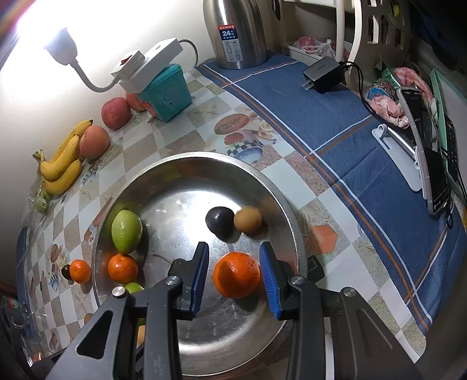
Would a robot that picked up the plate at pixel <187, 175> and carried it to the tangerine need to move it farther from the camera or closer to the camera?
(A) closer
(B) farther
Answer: (A) closer
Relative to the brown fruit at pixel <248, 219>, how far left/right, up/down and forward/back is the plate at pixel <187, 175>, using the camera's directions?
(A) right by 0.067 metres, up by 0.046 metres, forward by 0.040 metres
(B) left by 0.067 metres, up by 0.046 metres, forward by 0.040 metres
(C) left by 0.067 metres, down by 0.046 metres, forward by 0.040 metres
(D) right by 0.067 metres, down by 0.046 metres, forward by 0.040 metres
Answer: (B) left by 0.067 metres, up by 0.046 metres, forward by 0.040 metres
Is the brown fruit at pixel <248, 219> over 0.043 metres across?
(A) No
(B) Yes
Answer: (A) No
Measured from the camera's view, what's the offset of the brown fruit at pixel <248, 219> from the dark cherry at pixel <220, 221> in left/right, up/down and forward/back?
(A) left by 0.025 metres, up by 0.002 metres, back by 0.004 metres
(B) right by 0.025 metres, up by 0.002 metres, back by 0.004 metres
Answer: (B) right by 0.025 metres, up by 0.002 metres, back by 0.004 metres
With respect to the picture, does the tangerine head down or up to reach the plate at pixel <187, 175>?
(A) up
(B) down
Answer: (A) up
